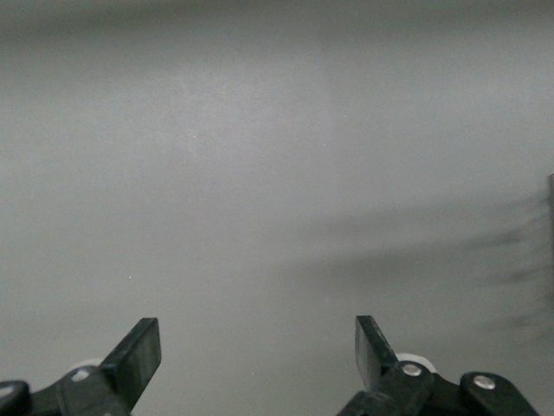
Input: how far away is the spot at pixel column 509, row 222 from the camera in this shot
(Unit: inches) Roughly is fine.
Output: Estimated at 21 inches.
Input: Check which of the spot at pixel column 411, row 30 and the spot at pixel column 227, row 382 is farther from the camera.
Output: The spot at pixel column 227, row 382, by depth.
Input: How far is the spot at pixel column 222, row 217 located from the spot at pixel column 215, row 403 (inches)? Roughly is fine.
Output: approx 13 inches
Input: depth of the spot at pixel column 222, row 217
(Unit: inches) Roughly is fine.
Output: About 21 inches from the camera.
